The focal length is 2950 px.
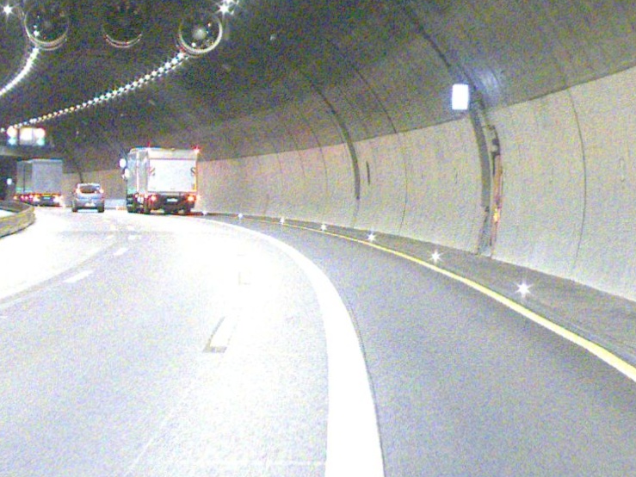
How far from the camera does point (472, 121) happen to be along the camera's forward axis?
70.7 metres

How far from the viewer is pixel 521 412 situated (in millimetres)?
19611

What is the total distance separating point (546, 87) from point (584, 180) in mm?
3602

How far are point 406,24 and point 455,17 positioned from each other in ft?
35.4

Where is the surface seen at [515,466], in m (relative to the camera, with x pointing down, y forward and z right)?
(1.21, 15.79, 1.06)

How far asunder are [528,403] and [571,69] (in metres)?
28.0

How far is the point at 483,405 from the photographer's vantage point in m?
19.9

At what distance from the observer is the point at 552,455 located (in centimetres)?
1637

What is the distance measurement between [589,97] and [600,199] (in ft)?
5.80

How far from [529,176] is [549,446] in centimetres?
4309

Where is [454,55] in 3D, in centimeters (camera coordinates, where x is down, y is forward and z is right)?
(-408, 6631, 308)

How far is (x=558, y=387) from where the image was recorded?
21.7 m

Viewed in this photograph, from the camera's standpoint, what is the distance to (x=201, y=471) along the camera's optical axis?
15368 mm

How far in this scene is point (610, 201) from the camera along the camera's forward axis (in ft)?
150

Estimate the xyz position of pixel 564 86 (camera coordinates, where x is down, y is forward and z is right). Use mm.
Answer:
(-2548, 49727, 4163)

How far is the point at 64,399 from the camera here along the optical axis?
20230 millimetres

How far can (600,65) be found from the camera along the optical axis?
43913mm
